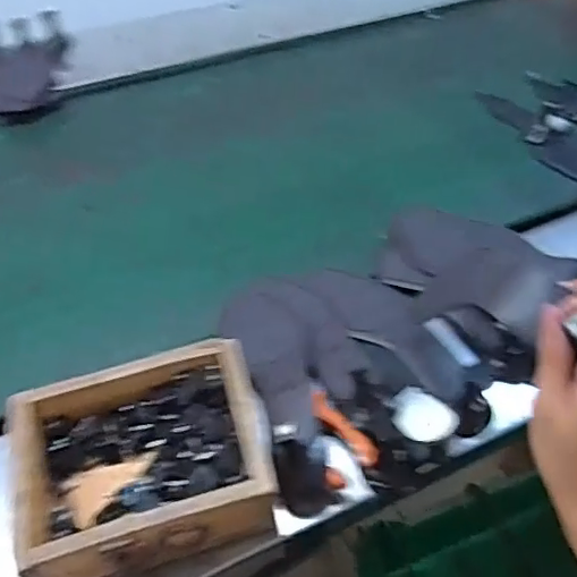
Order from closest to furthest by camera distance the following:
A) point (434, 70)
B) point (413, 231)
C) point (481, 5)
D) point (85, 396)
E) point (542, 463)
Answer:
point (542, 463) < point (85, 396) < point (413, 231) < point (434, 70) < point (481, 5)

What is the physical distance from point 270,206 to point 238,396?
1.139ft

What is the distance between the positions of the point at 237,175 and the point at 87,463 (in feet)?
1.432

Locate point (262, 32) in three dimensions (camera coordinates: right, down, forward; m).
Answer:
(-0.042, -0.434, 1.093)

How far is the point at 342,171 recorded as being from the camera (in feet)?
2.764

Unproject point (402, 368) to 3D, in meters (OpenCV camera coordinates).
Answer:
(0.105, 0.073, 0.576)

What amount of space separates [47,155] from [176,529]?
609 millimetres

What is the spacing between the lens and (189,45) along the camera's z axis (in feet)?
3.631

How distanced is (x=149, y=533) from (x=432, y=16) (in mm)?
1018

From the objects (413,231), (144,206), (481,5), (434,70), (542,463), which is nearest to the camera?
(542,463)

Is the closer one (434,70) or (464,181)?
(464,181)

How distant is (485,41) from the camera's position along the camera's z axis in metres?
1.077

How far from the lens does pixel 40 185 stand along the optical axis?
33.83 inches

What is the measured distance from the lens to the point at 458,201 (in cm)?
76.8

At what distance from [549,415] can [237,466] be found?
23.7cm

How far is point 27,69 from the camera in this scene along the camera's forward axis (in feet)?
3.559

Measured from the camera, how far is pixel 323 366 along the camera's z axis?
1.931 feet

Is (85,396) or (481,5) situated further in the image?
(481,5)

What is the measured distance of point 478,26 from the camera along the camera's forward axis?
3.651 feet

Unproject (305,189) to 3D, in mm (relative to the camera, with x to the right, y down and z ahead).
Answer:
(23, -126, 823)

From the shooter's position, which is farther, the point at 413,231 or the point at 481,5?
the point at 481,5

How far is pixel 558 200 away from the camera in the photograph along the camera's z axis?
2.483 feet

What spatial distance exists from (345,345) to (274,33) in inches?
26.87
